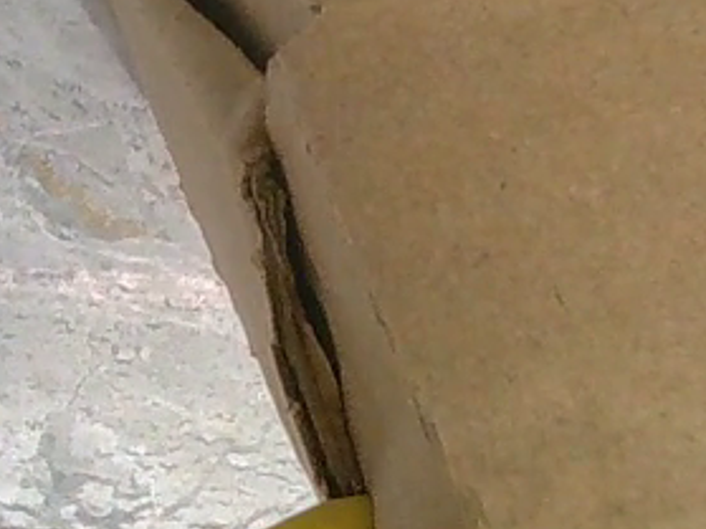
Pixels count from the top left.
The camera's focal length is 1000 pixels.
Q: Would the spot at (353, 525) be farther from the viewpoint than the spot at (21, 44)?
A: no
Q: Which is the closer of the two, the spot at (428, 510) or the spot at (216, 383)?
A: the spot at (428, 510)
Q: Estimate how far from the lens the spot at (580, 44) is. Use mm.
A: 89mm
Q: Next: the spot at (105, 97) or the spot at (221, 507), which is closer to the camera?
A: the spot at (105, 97)
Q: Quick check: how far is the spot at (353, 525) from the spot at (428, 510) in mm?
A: 14mm
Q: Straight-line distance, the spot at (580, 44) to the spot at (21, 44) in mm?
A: 161mm
